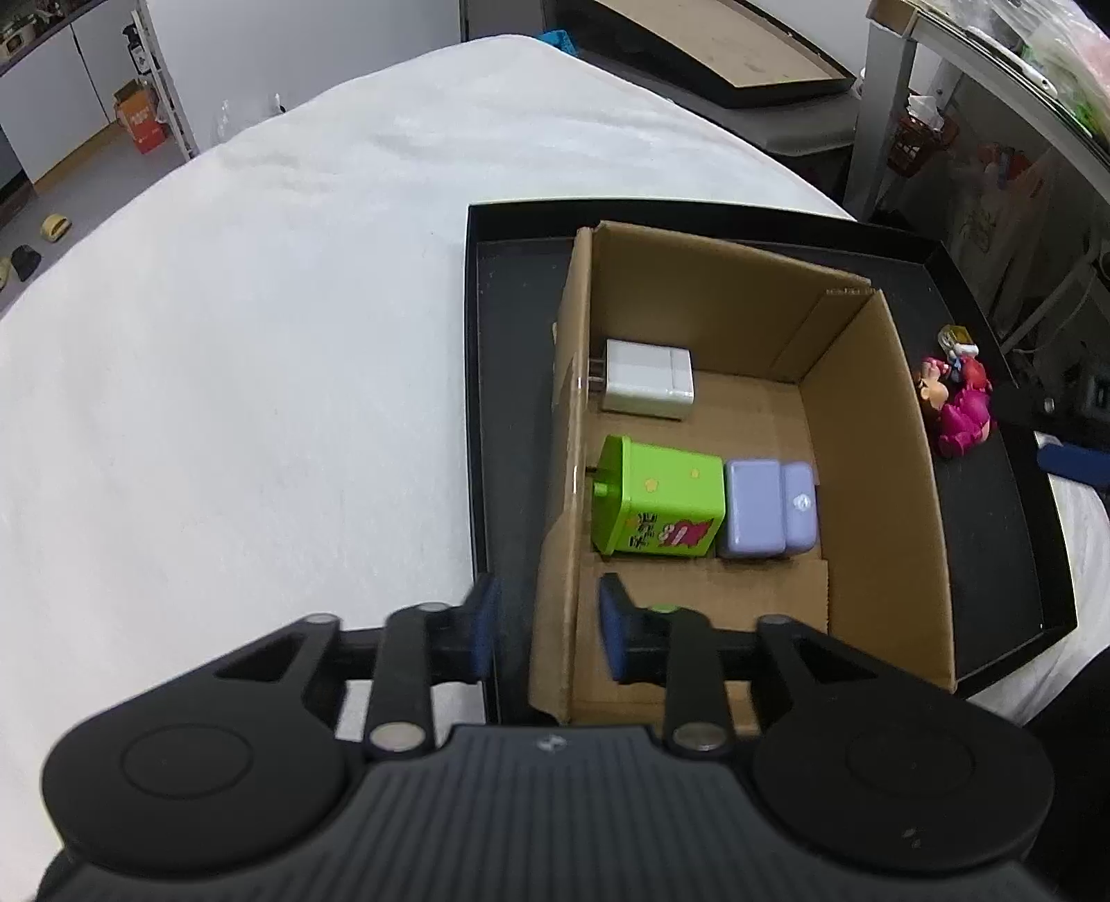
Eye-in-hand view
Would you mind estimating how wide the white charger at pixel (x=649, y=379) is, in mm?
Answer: Around 45 millimetres
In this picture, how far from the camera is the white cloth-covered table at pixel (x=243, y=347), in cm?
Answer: Around 29.2 centimetres
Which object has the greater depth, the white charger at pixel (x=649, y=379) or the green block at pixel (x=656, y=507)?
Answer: The white charger
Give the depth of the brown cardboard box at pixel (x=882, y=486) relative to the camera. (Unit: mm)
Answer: Around 196 millimetres
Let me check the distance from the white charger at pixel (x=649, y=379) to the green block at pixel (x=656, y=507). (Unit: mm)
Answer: Around 77 millimetres
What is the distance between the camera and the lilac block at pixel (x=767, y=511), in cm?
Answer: Around 21.0 centimetres
